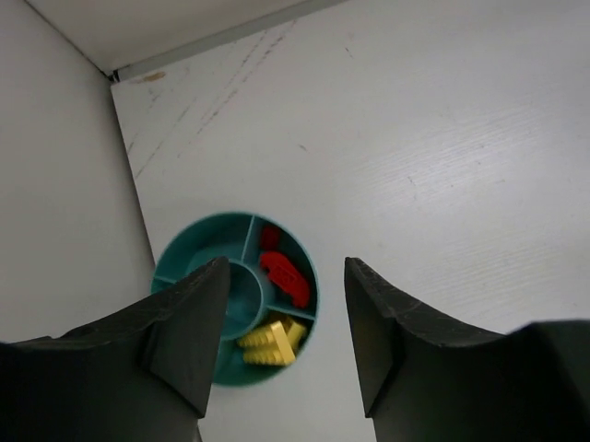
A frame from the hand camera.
Q1. Give me the range from the camera to pixel (392, 353). Roughly is fine. Use a full sentence.
A1. Pixel (392, 353) sits 0.08m from the camera.

Q2. Depth check: is pixel (29, 216) in front of pixel (157, 357) from the camera's point of view? True or false?
A2. False

Q3. How far is pixel (247, 151) from where the picture was taken? Roughly is fine. Use a full sentence.
A3. Relative to the camera, pixel (247, 151) sits at a depth of 0.43m.

Q4. how far away is pixel (392, 353) from pixel (247, 151)
Roughly is fine. Use a full sentence.
A4. Pixel (247, 151) and pixel (392, 353) are 0.38m apart.

